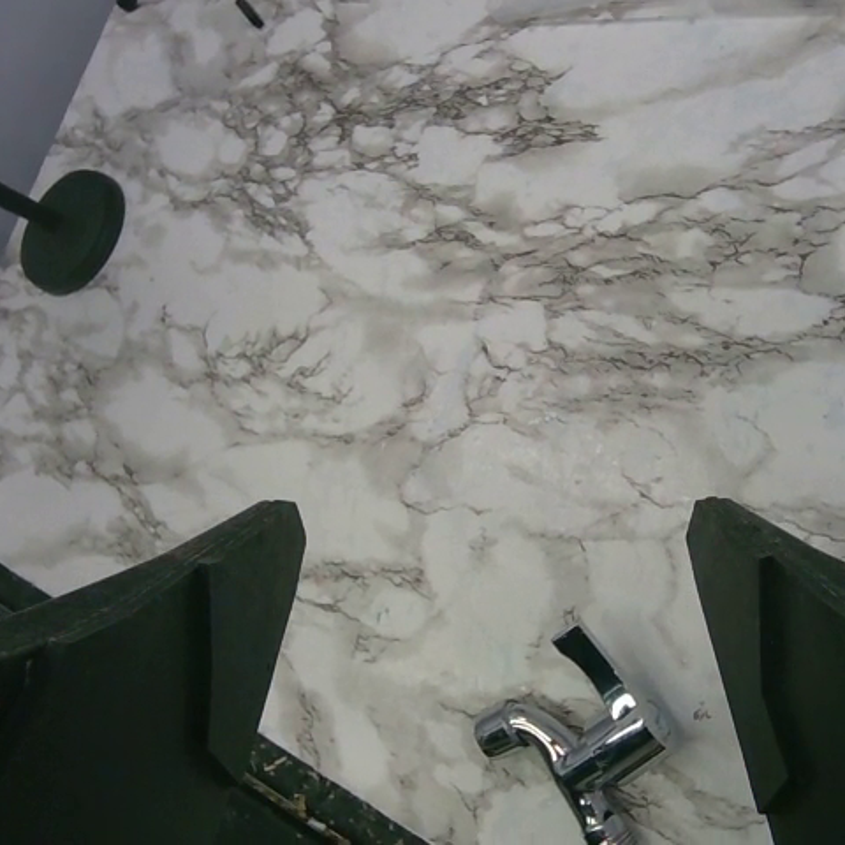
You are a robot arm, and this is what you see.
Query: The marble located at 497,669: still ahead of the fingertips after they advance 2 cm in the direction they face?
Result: Yep.
